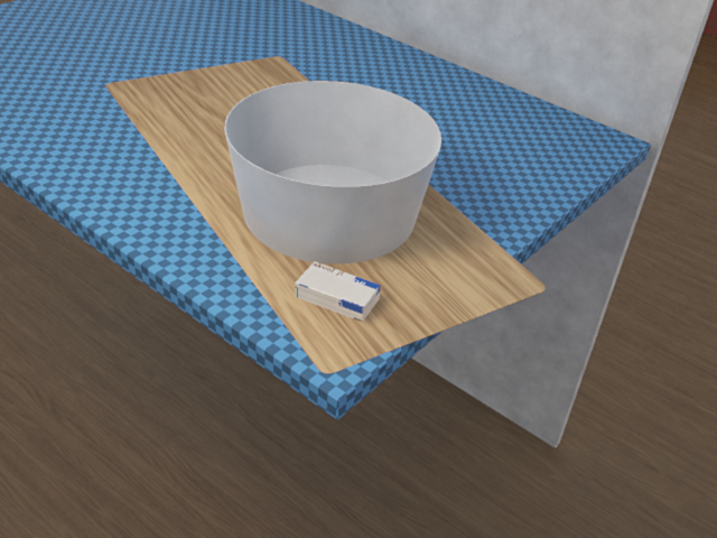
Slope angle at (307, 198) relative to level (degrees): 81
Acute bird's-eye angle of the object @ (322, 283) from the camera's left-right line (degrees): 26
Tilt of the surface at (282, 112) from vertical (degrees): 9
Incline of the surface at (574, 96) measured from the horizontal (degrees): 90
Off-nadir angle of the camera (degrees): 52
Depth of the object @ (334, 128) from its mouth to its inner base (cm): 11.4
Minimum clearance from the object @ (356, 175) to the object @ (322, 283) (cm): 2.1
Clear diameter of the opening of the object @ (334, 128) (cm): 24.9
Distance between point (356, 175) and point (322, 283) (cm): 25.6
